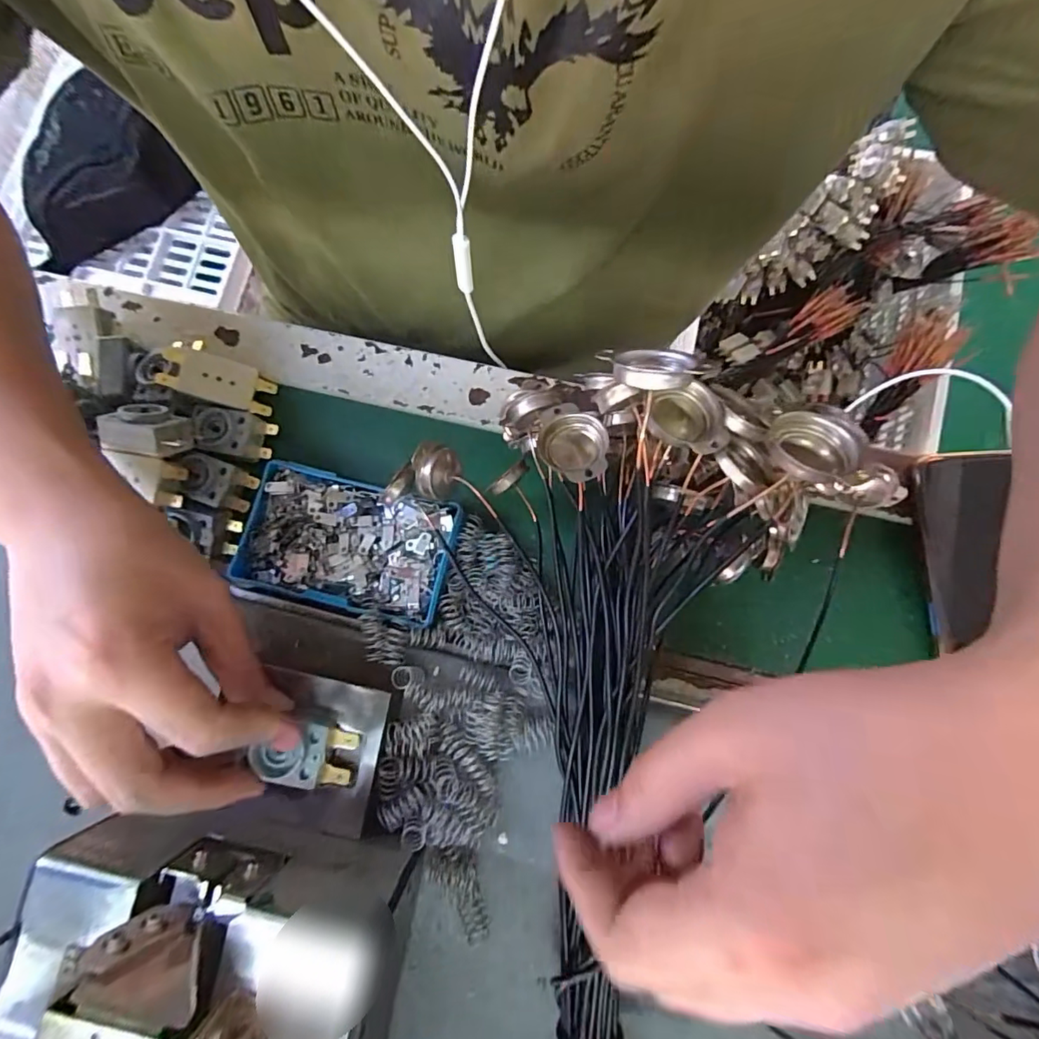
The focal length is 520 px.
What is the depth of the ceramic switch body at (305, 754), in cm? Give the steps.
Edge pixels: (245, 756), (355, 772)
True size ≈ 4.9 cm
Size in pixels = √((355 - 245)² + (772 - 756)²) = 111 px
Depth = focal length × true size / size in pixels = 520 × 4.9 / 111 = 23.0 cm
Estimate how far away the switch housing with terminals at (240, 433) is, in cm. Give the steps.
Edge pixels: (192, 414), (278, 432)
True size ≈ 5.2 cm
Size in pixels = √((278 - 192)² + (432 - 414)²) = 88 px
Depth = focal length × true size / size in pixels = 520 × 5.2 / 88 = 30.7 cm
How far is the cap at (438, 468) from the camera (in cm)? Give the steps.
Edge pixels: (435, 442), (435, 501)
True size ≈ 2.7 cm
Size in pixels = 501 - 442 = 59 px
Depth = focal length × true size / size in pixels = 520 × 2.7 / 59 = 23.8 cm
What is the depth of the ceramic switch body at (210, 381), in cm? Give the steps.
Edge pixels: (148, 356), (273, 395)
True size ≈ 7.7 cm
Size in pixels = √((273 - 148)² + (395 - 356)²) = 131 px
Depth = focal length × true size / size in pixels = 520 × 7.7 / 131 = 30.6 cm
